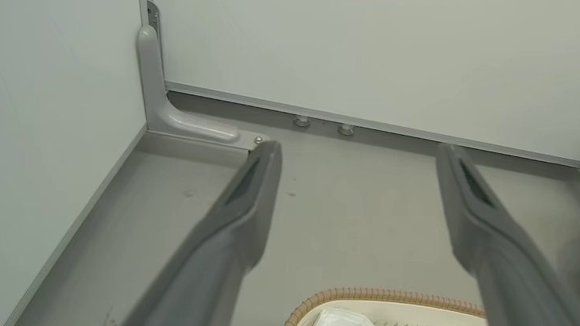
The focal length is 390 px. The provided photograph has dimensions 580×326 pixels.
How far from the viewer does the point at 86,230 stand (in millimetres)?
630

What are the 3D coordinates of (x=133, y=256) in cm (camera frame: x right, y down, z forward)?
(-22.3, 13.4, 60.6)

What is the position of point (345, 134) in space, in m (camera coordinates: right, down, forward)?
(0.129, -0.067, 0.866)

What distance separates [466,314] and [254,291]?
0.965 ft

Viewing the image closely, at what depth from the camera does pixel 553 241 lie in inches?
27.90

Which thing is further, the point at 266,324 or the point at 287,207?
the point at 287,207

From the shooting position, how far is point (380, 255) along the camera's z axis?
65.0 cm

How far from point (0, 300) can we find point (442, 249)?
606 millimetres

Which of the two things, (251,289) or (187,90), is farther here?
(187,90)

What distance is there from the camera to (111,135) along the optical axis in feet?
1.89

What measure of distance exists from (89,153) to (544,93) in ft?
2.57

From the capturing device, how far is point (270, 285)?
59.4cm

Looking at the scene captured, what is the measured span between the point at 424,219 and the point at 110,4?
609mm

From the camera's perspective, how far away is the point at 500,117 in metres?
0.74

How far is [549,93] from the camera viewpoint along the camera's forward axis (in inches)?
27.01

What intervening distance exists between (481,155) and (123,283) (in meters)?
0.77

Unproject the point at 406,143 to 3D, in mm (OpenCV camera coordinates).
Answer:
(277, -48, 879)

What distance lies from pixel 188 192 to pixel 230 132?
4.89 inches

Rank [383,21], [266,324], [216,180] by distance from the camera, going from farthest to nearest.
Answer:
[216,180]
[383,21]
[266,324]

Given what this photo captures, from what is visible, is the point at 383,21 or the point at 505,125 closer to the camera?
the point at 383,21

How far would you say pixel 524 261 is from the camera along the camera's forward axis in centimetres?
6.6

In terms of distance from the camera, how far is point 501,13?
599 millimetres

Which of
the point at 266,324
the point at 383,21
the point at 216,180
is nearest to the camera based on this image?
the point at 266,324
